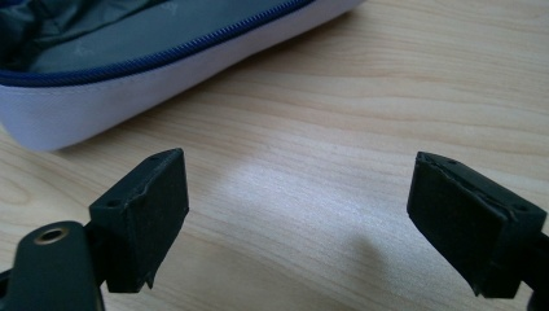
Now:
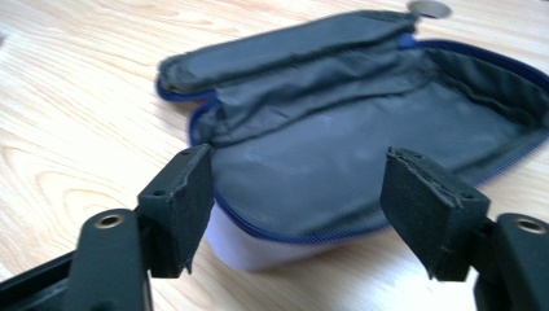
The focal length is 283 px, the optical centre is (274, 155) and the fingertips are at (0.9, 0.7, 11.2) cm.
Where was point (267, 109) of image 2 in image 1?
[105, 3]
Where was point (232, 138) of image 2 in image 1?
[62, 36]
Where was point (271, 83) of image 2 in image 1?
out of view
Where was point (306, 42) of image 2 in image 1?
out of view
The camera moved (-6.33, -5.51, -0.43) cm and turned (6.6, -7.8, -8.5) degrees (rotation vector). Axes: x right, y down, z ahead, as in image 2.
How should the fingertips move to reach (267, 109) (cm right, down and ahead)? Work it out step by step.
Same point in image 1: (105, 3)
Lens distortion: small
Without the rotation = (105, 3) rotated by (-6.6, 7.8, 8.5) degrees = (180, 33)
Parallax in x = 180 - 267 = -87 px
Pixels from centre = 180 - 274 = -94 px
Depth = (focal length * move right - pixels from centre * move ahead) / parallax = (283 * (-6.33) - (-94) * (-0.43)) / (-87) = (-1791.39 - 40.42) / (-87) = -1831.81 / (-87) = 21.1 cm
Right of the camera = (x - centre x) * depth / focal length = (267 - 274) * 21.1 / 283 = -0.5 cm
Down from the camera = (y - centre y) * depth / focal length = (109 - 155) * 21.1 / 283 = -3.4 cm
From the fingertips = (right, down, depth) - fingertips = (-0.5, -3.4, 21.1) - (0.9, 0.7, 11.2) = (-1.4, -4.1, 9.9) cm
Would closing now pinch that exact spot? no
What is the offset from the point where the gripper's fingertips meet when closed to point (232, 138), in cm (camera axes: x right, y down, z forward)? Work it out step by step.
Same point in image 1: (62, 36)
Lens distortion: small
Without the rotation = (62, 36) rotated by (-6.6, 7.8, 8.5) degrees = (139, 57)
Parallax in x = 139 - 232 = -93 px
Pixels from centre = 139 - 274 = -135 px
Depth = (focal length * move right - pixels from centre * move ahead) / parallax = (283 * (-6.33) - (-135) * (-0.43)) / (-93) = (-1791.39 - 58.05) / (-93) = -1849.44 / (-93) = 19.9 cm
Right of the camera = (x - centre x) * depth / focal length = (232 - 274) * 19.9 / 283 = -3.0 cm
Down from the camera = (y - centre y) * depth / focal length = (138 - 155) * 19.9 / 283 = -1.2 cm
From the fingertips = (right, down, depth) - fingertips = (-3.0, -1.2, 19.9) - (0.9, 0.7, 11.2) = (-3.9, -1.9, 8.7) cm
Would closing now pinch that exact spot? no
